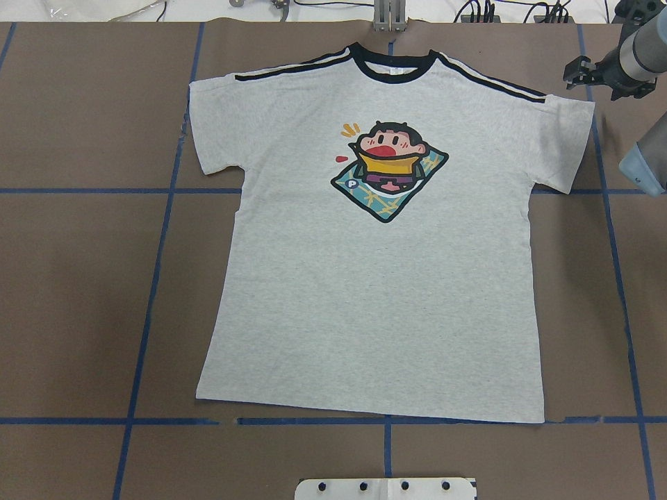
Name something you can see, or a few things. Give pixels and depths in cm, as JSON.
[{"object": "aluminium frame post", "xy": [389, 14], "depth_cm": 99.0}]
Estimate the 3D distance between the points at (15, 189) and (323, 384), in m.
0.680
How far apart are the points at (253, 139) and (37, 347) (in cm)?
50.3
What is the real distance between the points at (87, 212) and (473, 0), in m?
0.947
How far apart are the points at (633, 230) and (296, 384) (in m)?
0.642
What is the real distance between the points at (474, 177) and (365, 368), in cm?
39.7
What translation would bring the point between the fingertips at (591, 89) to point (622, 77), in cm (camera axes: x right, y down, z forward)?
-1.2, 3.2, -15.6
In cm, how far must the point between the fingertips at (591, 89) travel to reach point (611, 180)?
17.8
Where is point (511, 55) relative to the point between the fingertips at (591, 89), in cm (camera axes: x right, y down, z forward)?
-13.2, -10.2, 9.4
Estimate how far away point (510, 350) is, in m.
0.794
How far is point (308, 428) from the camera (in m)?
0.757
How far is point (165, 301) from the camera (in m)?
0.820
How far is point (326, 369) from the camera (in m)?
0.782
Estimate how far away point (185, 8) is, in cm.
119.0
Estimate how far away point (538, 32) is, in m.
1.036
